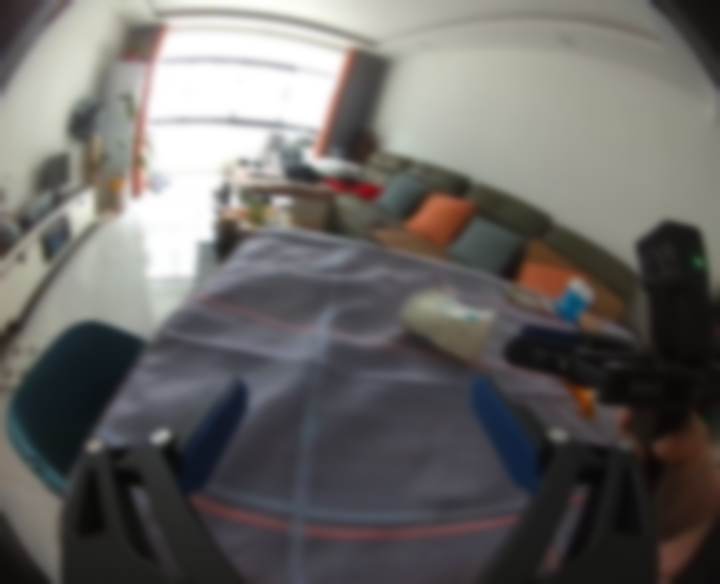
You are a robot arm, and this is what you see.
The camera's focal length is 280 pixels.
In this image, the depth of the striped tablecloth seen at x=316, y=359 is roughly 195 mm.
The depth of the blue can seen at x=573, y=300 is 415 mm.
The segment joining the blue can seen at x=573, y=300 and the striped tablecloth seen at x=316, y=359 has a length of 491 mm.
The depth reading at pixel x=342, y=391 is 183 mm.
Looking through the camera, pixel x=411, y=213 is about 2113 mm away.
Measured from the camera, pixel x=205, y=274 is 846 mm away.
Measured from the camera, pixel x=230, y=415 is 88 mm away.
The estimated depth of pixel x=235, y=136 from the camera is 3665 mm.
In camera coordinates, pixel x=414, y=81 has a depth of 2524 mm.
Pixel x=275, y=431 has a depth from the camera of 141 mm.
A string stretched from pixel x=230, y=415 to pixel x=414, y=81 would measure 3669 mm.
